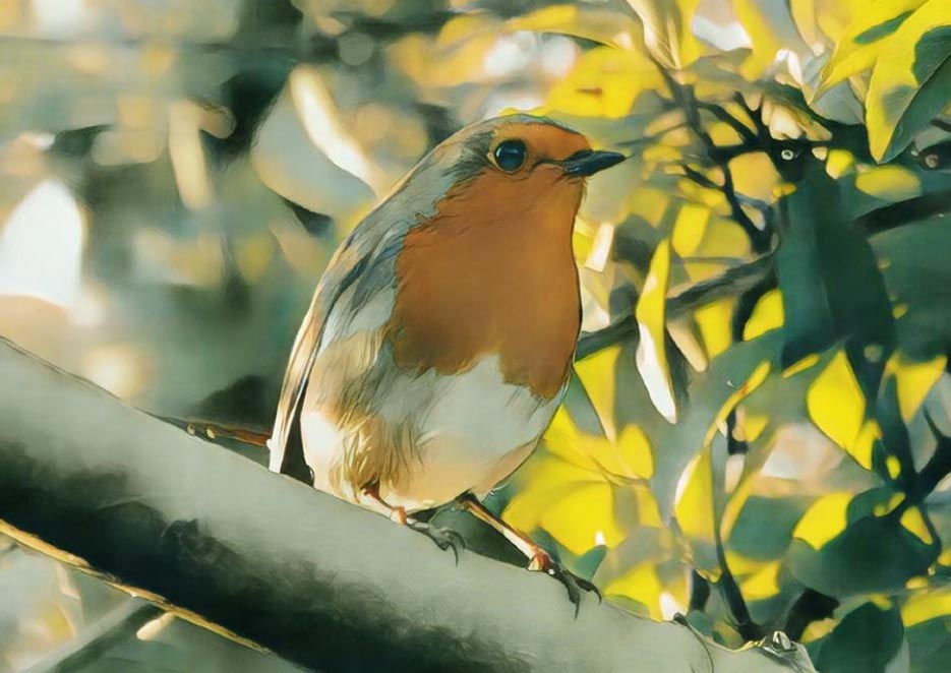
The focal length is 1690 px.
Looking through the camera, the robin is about 37.1 cm away.
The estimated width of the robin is 6.0 cm.
